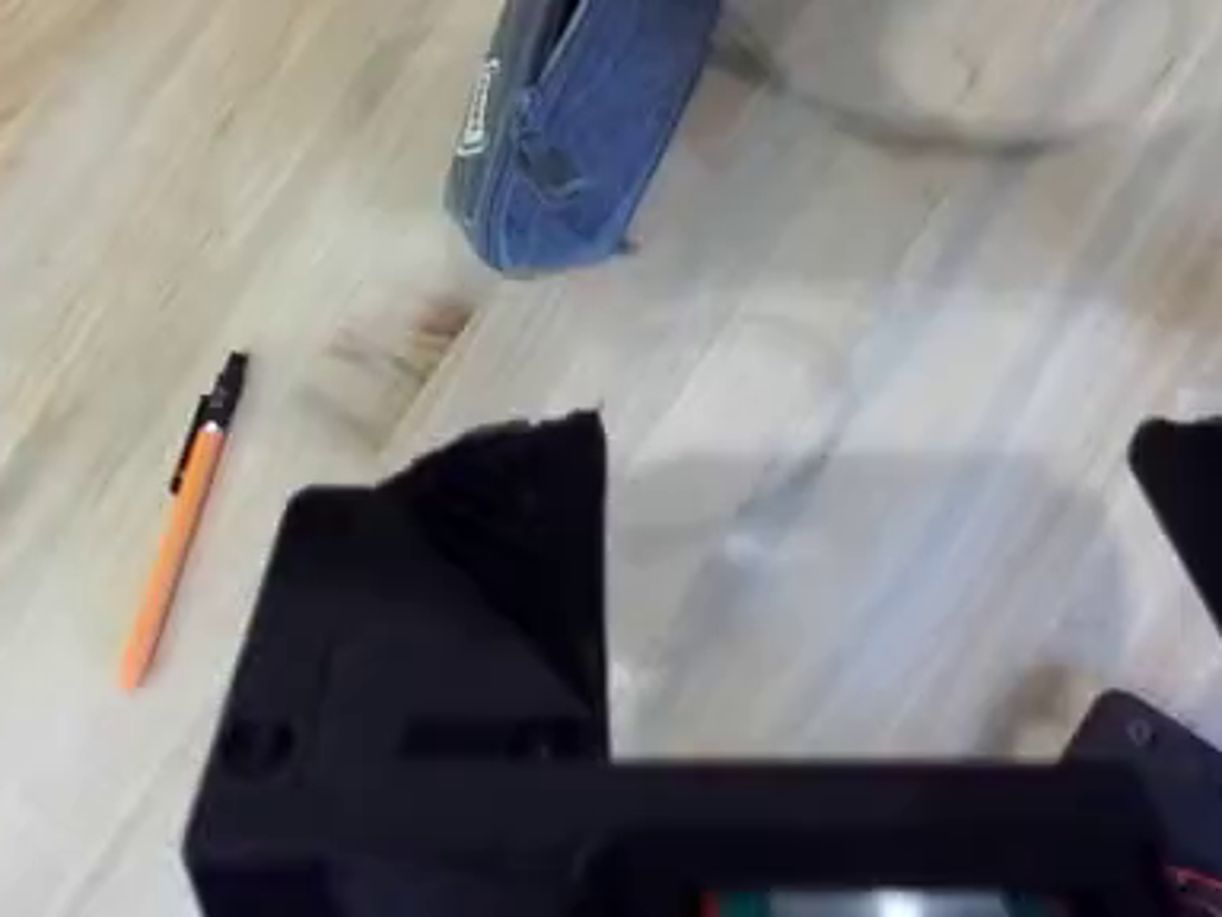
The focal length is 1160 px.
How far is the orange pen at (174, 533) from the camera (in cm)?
47.8
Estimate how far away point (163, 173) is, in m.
0.52
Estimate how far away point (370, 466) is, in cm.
48.5
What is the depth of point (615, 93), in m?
0.42
